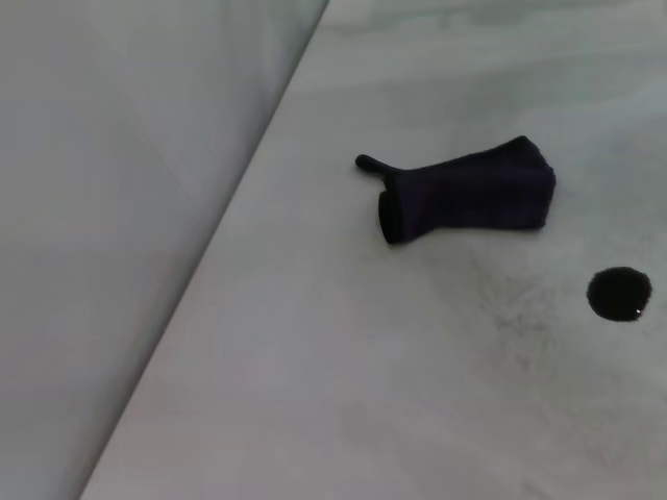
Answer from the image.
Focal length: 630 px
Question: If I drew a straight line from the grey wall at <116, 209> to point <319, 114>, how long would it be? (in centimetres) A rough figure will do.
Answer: Around 23 cm.

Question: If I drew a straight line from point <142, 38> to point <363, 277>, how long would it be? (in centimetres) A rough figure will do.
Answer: Around 23 cm.

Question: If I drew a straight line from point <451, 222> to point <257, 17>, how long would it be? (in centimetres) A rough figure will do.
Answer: Around 28 cm.

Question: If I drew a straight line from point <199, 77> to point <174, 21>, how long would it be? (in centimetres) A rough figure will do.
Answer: Around 5 cm.

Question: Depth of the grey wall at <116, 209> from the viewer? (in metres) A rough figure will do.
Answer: Around 0.43 m.

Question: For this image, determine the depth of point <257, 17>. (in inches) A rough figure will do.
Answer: Around 23 in.

